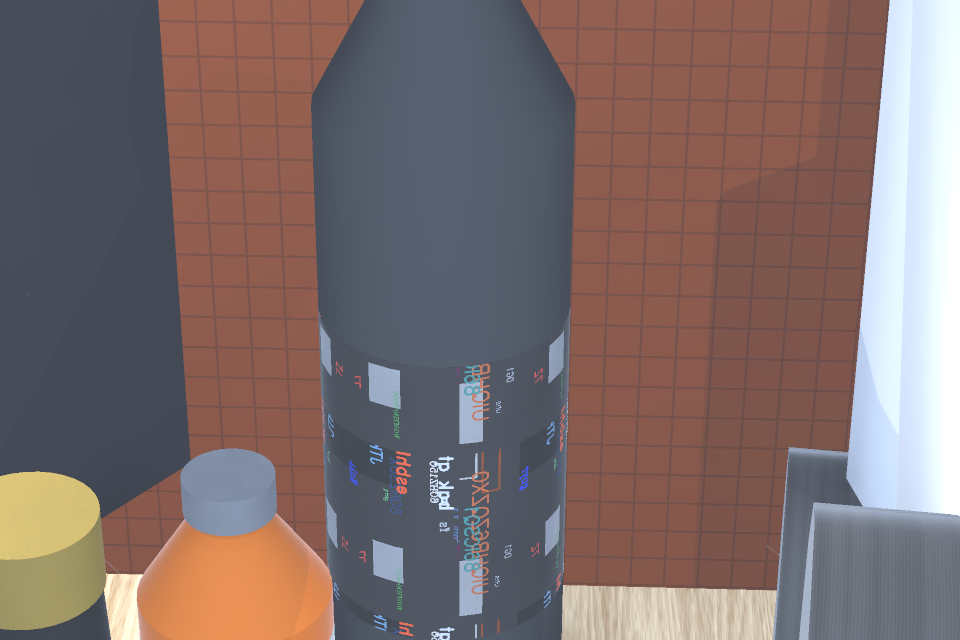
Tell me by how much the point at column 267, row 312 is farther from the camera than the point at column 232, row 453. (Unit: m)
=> 0.218
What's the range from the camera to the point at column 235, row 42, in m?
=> 0.921
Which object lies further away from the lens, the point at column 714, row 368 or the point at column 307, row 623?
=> point at column 714, row 368
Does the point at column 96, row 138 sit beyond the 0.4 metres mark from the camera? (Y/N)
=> Y.
